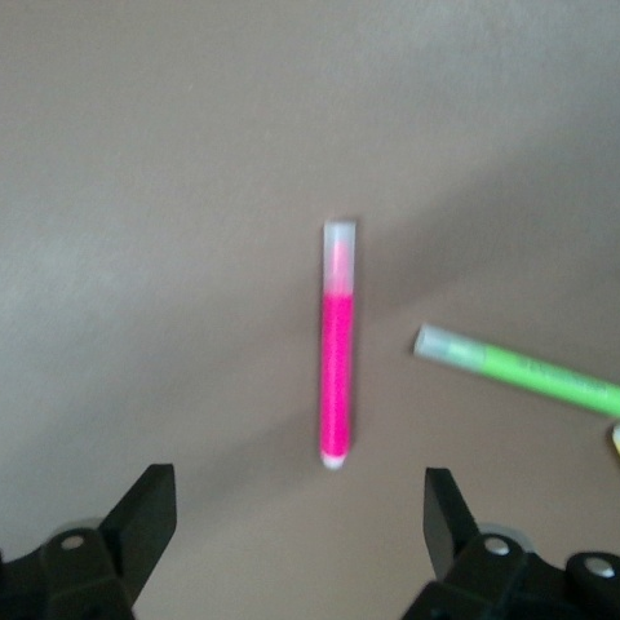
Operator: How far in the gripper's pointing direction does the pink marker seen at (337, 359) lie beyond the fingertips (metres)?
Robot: 0.101
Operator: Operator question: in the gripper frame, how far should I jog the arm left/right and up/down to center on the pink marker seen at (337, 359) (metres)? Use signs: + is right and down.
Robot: [0.014, -0.030]
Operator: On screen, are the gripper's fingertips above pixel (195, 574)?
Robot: yes
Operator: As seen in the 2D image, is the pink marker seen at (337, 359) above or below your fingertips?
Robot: above
